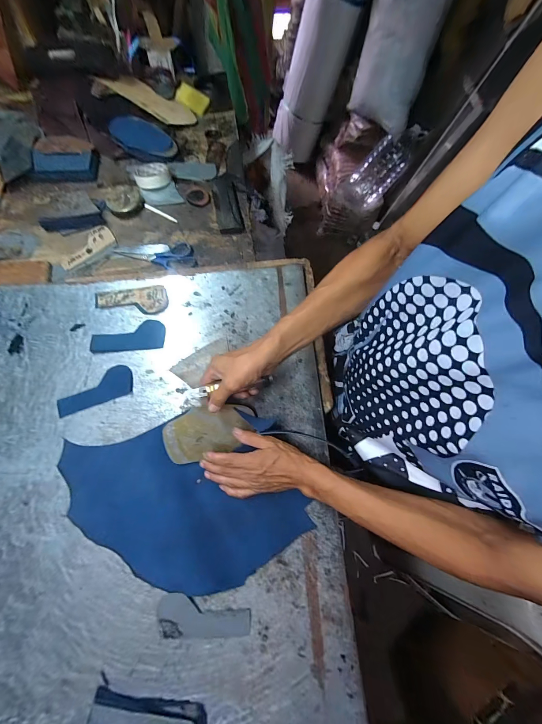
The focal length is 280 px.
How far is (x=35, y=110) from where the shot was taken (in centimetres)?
69.4

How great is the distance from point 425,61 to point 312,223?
83.9cm

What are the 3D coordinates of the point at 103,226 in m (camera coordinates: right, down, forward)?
(-0.375, -0.303, 0.623)

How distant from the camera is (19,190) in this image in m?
0.65

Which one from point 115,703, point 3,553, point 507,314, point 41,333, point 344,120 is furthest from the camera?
point 344,120

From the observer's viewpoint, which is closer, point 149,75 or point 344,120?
point 149,75

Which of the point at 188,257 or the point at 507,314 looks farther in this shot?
the point at 188,257

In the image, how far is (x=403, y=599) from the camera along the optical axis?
3.749 ft

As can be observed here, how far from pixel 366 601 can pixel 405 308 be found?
1.40m

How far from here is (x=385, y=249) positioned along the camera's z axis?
35.1cm

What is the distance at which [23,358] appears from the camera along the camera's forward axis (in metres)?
0.51

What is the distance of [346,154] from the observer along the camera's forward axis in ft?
5.25

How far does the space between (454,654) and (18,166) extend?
1964 mm

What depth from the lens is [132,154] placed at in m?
0.71

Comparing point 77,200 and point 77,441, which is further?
point 77,200

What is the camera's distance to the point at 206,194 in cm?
66.4

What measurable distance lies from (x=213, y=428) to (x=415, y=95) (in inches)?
75.61

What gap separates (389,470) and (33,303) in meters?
0.70

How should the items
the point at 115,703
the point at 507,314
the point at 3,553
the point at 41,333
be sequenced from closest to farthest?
1. the point at 507,314
2. the point at 115,703
3. the point at 3,553
4. the point at 41,333

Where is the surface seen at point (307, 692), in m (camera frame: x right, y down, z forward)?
(0.049, 0.440, 0.371)

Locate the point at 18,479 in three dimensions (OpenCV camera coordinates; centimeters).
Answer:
(-40.0, 18.6, 44.2)

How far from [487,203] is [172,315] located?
0.49 metres

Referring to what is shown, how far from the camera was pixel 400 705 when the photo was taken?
1.00 meters
